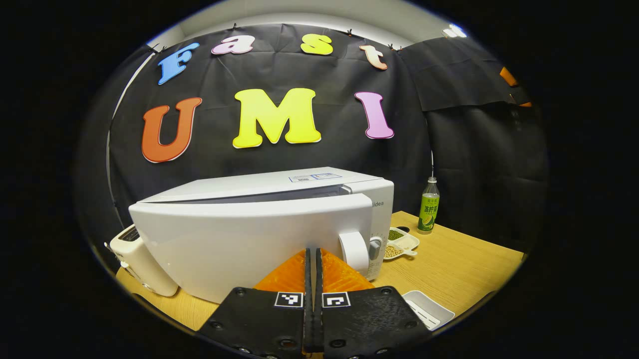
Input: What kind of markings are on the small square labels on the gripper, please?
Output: Black and white blocky marker patterns
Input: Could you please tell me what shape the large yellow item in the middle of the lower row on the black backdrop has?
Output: It is shaped like a capital letter M.
Input: Compute the depth of pixel (342,81) in camera coordinates. (Unit: cm) Reply in plain English.
Output: 62.3 centimetres, roughly.
Input: How much distance separates the camera from the microwave door seen at (239,244)? (Unit: cm) Reply in plain English.
Output: The depth is 12.4 centimetres.
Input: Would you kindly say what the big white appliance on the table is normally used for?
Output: It is normally used for heating or cooking food.
